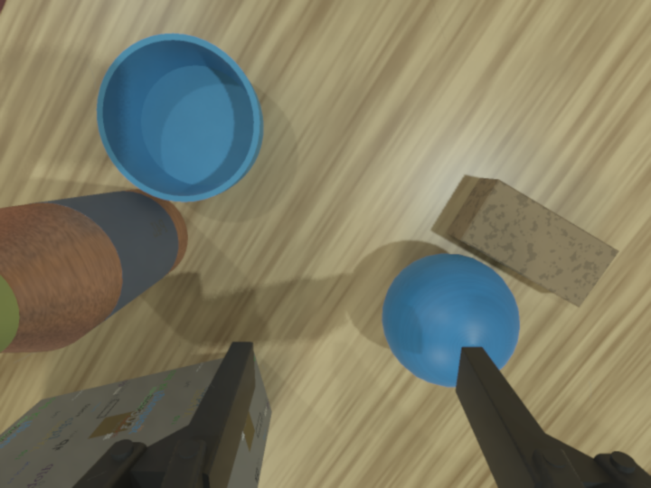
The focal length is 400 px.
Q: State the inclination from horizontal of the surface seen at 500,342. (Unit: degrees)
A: 23 degrees.
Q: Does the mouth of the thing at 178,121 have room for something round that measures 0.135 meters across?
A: No.
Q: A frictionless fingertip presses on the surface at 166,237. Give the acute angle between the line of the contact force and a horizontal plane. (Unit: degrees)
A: 0 degrees.
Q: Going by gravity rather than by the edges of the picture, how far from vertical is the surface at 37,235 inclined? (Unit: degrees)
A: 26 degrees.
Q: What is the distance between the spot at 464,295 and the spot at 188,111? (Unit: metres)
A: 0.157 meters.
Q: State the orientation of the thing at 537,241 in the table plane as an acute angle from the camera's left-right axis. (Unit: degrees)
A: 29 degrees.
